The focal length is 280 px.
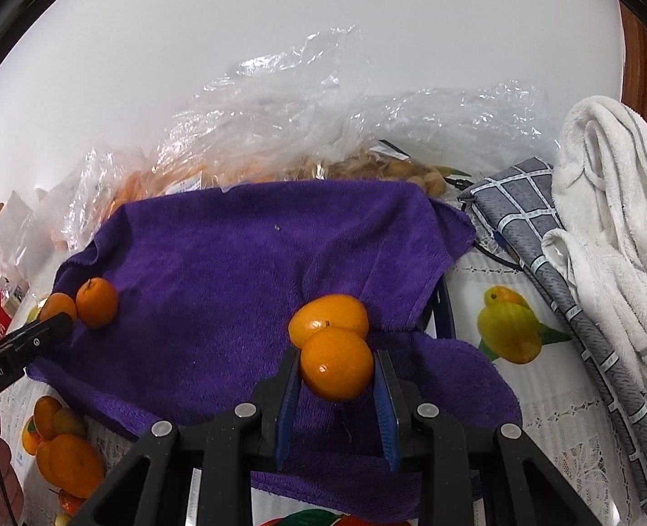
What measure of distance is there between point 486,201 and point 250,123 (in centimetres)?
25.1

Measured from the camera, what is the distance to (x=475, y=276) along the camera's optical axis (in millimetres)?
186

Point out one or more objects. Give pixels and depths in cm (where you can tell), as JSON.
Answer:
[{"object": "grey checked cloth", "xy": [566, 298], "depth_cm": 12.8}, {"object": "white terry towel", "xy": [621, 232]}, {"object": "oval orange fruit", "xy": [328, 319]}]

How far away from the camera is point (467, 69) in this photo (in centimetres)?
24.3

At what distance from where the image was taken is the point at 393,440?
0.06 metres

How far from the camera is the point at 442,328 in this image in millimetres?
128

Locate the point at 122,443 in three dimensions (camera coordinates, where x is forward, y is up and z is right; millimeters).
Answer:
(111, -107, -127)

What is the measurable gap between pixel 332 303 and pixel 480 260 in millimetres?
137

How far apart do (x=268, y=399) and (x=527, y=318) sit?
174mm

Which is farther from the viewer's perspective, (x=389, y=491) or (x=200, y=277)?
(x=200, y=277)

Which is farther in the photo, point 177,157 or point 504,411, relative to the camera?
point 177,157

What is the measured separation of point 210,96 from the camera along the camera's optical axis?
27.8 centimetres

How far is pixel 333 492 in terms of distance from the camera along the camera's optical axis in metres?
0.08

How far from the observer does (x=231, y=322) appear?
0.564ft

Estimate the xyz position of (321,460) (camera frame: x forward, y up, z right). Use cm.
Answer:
(8.2, -7.0, -0.2)

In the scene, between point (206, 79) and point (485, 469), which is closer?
point (485, 469)

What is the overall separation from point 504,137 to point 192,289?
0.29m

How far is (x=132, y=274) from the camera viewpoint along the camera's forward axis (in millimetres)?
222
